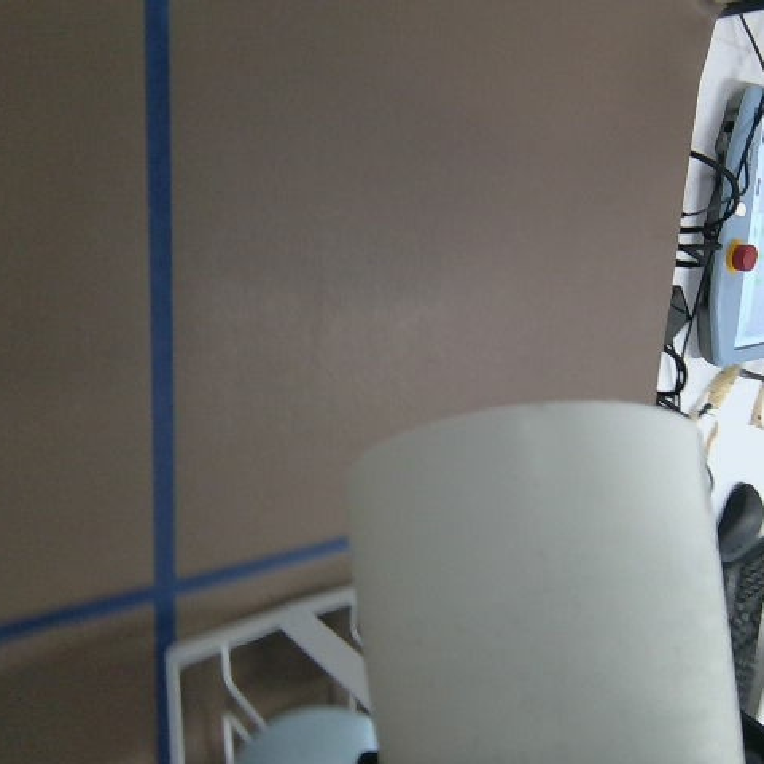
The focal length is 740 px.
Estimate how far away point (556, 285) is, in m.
0.505
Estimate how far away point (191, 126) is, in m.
0.323
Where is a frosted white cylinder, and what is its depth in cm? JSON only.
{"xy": [535, 549], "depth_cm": 10.1}
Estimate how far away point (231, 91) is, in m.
0.331
